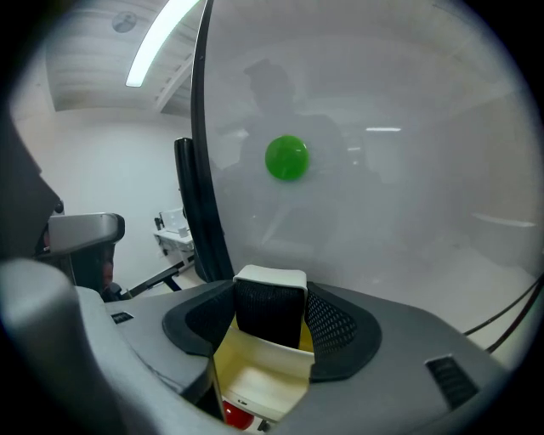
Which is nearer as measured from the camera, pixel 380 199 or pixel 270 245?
pixel 380 199

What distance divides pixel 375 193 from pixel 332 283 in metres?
0.081

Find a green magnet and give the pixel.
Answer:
[287,158]

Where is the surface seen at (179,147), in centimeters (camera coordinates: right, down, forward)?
(-9.6, -7.3, 10.7)

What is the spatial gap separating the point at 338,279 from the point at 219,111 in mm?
187

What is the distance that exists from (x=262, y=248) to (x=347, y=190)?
0.086 meters

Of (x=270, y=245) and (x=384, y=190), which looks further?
(x=270, y=245)

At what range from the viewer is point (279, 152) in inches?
3.30

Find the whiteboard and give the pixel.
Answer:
(399, 187)

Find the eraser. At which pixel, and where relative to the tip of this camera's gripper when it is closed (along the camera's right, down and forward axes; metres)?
(269, 316), offset (0.005, 0.021, -0.025)

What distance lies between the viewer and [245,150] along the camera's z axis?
3.87 inches

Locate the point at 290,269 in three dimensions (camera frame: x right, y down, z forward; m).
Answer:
(0.016, 0.047, 0.110)

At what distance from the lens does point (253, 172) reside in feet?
0.330

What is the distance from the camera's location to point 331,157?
2.99 inches

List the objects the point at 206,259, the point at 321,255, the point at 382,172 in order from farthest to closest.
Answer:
the point at 206,259, the point at 321,255, the point at 382,172

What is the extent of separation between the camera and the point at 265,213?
0.107 meters

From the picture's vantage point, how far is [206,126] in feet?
0.349

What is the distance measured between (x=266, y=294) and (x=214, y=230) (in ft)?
0.285

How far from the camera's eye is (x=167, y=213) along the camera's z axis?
4.231 feet

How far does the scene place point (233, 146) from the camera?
101mm

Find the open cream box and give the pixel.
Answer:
[260,374]
